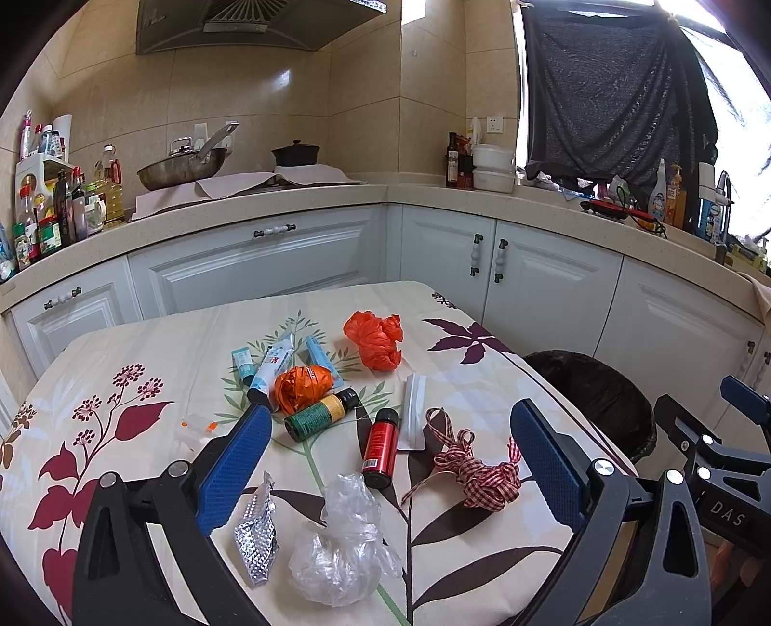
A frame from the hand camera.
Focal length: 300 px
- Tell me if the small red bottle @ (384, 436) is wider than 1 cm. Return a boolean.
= true
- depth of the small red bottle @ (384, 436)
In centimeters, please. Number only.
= 21.6
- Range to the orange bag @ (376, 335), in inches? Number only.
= 12.4
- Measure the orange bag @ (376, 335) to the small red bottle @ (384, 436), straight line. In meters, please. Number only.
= 0.124
